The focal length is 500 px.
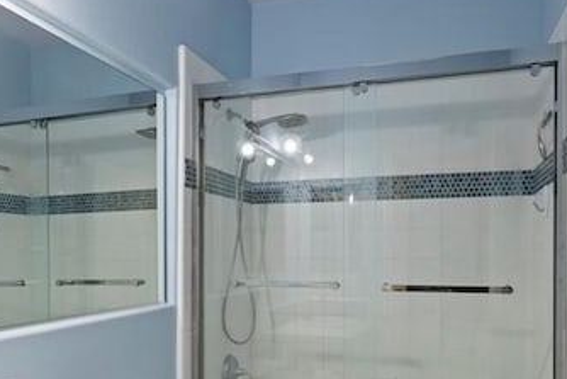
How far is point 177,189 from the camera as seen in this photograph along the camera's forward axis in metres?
2.05

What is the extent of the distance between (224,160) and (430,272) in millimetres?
1075

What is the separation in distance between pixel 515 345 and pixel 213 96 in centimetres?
166

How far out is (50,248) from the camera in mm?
1625

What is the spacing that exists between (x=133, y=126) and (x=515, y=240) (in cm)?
164

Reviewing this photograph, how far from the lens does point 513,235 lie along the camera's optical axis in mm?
2141

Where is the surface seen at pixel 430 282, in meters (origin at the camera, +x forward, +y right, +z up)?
(2.26, 0.67, -0.43)

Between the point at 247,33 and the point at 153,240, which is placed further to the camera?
the point at 247,33

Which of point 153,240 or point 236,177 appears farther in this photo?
point 236,177

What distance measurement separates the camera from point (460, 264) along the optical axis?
225 cm

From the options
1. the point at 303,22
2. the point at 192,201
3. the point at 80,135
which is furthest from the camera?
the point at 303,22

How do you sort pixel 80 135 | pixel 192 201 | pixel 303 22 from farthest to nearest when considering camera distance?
pixel 303 22 > pixel 192 201 > pixel 80 135

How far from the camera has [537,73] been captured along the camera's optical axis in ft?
6.30

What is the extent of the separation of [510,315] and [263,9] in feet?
6.48

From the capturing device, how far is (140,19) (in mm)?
1836

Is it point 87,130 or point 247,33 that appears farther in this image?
point 247,33

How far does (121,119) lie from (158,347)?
0.86 m

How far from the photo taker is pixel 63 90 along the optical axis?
5.38 feet

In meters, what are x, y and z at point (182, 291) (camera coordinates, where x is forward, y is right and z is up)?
(1.99, -0.40, -0.41)

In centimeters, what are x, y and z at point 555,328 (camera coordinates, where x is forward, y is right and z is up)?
(180, 100, -51)

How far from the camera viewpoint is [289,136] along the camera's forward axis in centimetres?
245

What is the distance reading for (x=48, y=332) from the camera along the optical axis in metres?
1.30

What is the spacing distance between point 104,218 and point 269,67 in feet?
4.39
